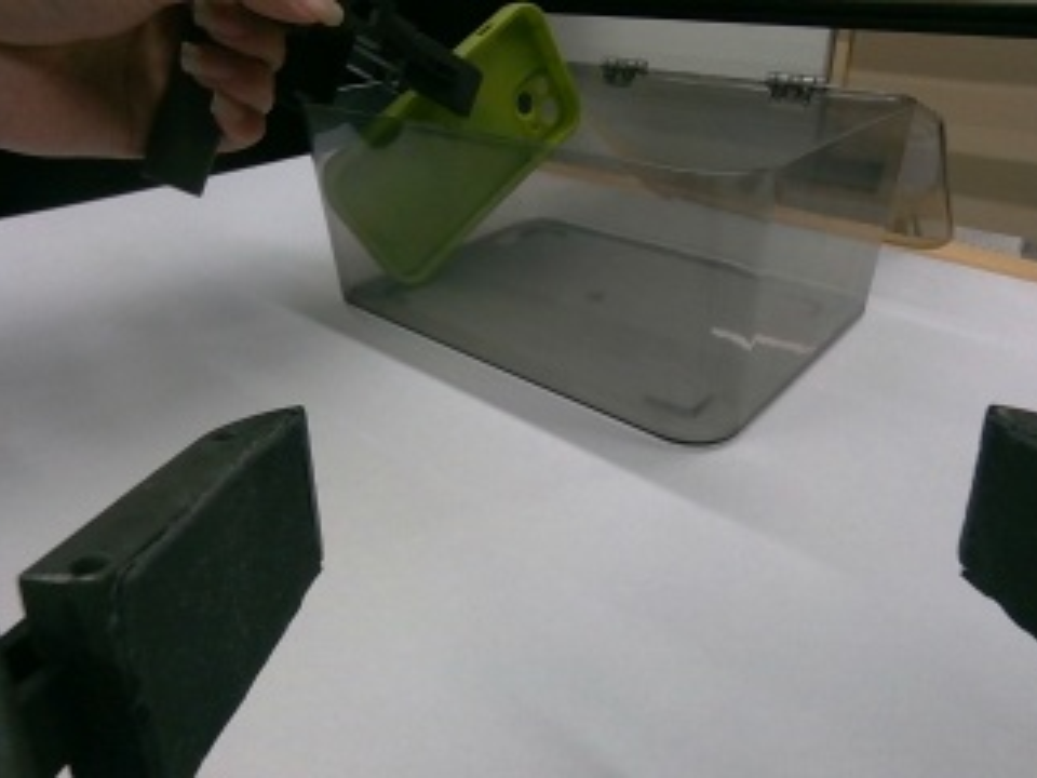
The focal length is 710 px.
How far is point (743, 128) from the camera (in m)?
0.36
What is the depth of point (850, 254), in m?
0.29
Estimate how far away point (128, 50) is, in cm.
28.0
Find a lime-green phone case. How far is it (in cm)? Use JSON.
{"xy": [435, 163], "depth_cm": 27.2}
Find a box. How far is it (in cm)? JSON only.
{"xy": [652, 283], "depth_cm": 23.0}
